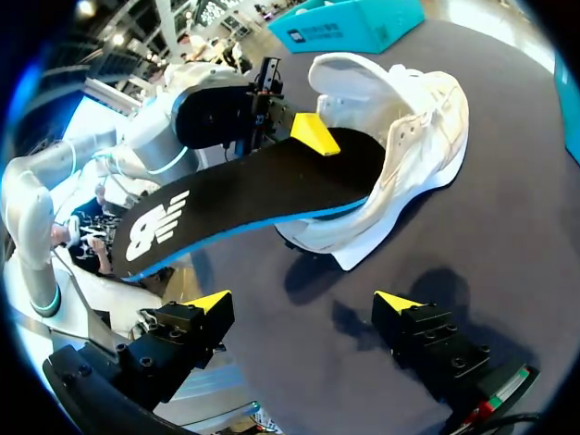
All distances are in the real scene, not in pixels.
The vector from the spot at (357, 286) to the spot at (383, 327) has a length of 11 centimeters.
The spot at (377, 289) is at a depth of 18 centimeters.
The z-distance from the camera to the spot at (461, 301) is 12 centimeters.
In this photo, of the spot at (184, 182) and the spot at (357, 286), the one closer to the camera is the spot at (184, 182).
Along the depth axis, the spot at (339, 124) lies beyond the spot at (383, 327) by 9 centimeters.
